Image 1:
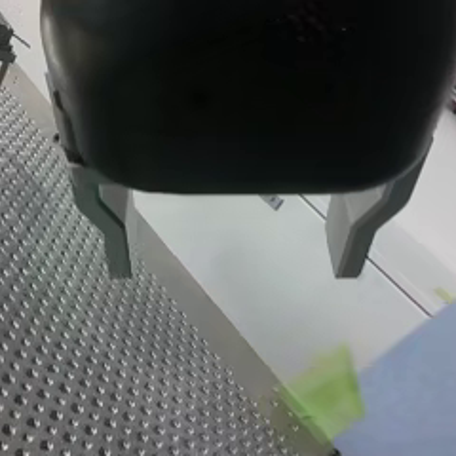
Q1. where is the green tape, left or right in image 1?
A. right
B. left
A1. A. right

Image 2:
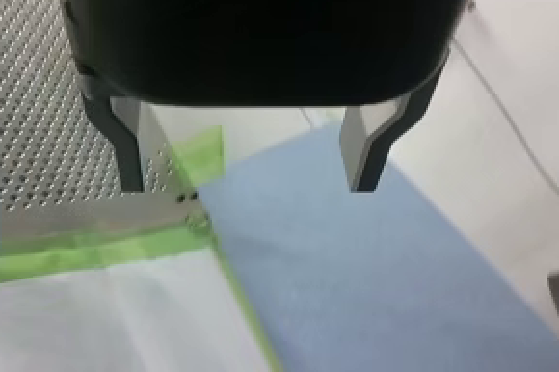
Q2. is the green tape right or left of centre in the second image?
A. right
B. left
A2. B. left

